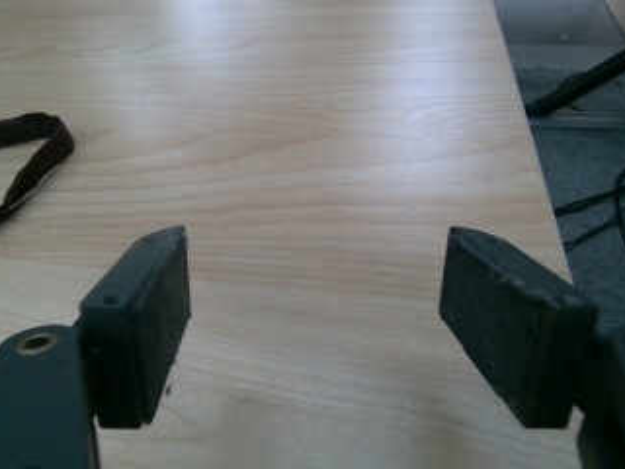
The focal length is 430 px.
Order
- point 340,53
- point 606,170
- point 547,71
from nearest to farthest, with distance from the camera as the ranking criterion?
1. point 340,53
2. point 606,170
3. point 547,71

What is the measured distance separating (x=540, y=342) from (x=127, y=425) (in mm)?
69

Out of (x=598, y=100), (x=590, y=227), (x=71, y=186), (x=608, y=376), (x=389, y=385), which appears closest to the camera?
(x=608, y=376)

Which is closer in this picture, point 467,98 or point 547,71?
point 467,98

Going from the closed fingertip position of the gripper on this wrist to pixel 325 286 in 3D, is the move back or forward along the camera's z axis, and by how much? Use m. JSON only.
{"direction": "forward", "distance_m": 0.032}

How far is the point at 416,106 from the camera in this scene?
211mm

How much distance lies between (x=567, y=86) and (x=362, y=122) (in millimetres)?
1397

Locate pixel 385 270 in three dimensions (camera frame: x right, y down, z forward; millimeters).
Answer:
(25, 12, 148)

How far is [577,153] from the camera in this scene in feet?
4.152

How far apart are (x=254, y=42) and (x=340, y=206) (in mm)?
158

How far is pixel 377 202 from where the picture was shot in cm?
16.9

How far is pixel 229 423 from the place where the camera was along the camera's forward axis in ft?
0.382

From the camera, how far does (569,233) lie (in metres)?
1.082

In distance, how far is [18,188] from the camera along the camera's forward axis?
0.586 ft

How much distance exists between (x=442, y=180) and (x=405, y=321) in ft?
0.221

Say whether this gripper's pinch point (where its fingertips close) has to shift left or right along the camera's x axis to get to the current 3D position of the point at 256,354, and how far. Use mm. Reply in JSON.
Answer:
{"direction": "left", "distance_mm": 18}

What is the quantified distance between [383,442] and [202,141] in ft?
0.499

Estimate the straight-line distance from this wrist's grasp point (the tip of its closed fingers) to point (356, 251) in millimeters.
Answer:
44

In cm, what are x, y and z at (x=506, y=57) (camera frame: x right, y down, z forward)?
(10.5, -9.6, 23.6)

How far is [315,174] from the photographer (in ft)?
0.595

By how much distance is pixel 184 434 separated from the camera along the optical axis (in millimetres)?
115

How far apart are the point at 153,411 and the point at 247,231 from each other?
0.096 meters

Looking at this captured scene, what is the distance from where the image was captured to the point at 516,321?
0.247 ft

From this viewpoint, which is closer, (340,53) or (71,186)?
(71,186)

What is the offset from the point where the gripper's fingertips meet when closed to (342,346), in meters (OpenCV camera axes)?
(0.008, 0.028, 0.018)

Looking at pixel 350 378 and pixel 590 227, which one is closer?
pixel 350 378

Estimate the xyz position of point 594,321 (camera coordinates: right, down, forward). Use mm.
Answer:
(44, 14, 69)
